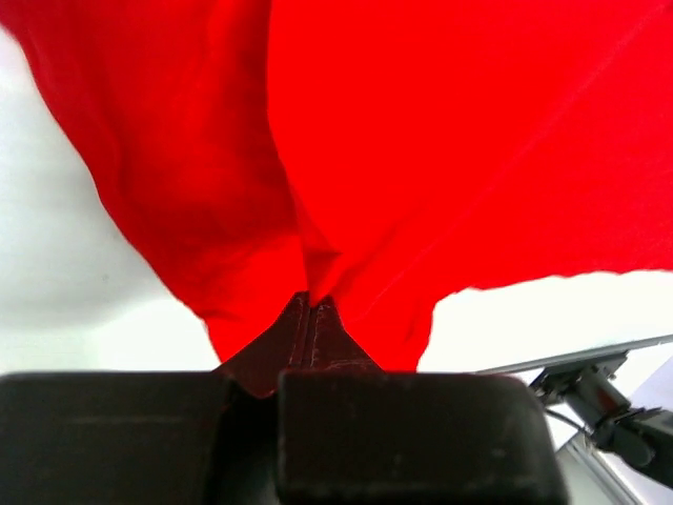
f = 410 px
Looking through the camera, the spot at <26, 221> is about 6.7 inches away.
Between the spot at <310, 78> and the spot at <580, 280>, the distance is 14.2 inches.
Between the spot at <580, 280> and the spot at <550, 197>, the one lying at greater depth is the spot at <580, 280>.
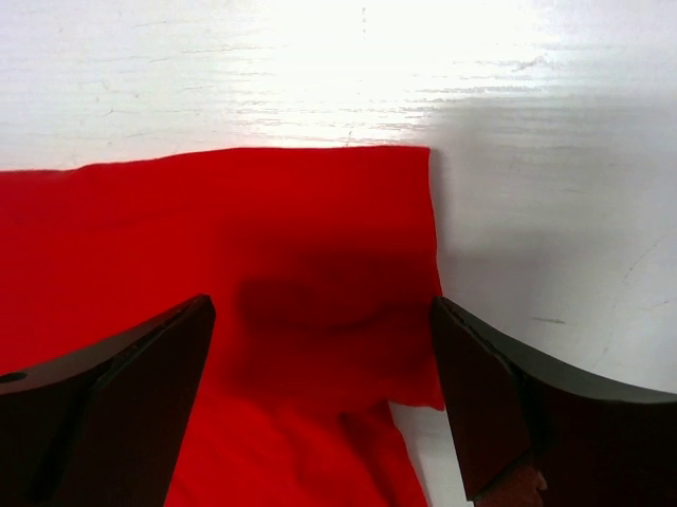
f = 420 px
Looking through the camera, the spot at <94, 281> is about 7.5 inches away.
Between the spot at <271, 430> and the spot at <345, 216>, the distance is 4.0 inches.
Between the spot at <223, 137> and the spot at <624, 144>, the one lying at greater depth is the spot at <223, 137>.
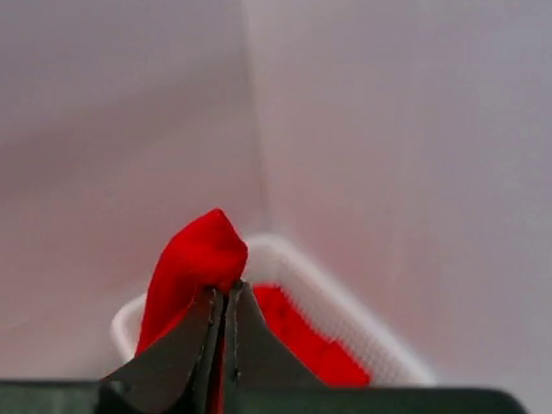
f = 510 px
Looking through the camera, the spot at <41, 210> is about 21.5 inches away.
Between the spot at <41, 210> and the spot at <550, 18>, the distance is 19.4 inches.
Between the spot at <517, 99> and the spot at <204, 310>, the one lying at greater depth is the spot at <517, 99>.
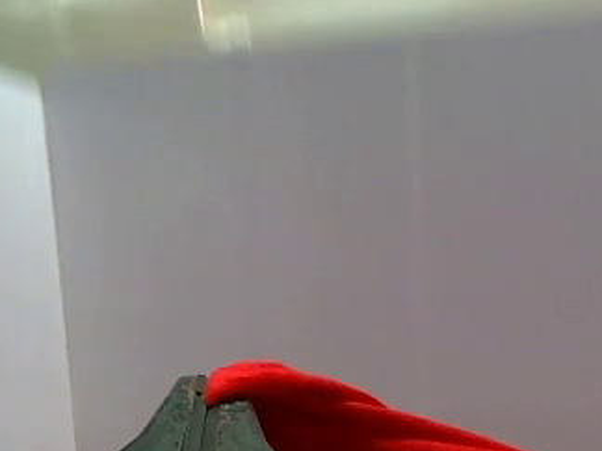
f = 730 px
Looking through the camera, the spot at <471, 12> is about 34.6 inches away.
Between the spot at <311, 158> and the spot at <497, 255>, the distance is 8.4 inches.
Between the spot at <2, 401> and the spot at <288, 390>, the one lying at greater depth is the spot at <2, 401>.
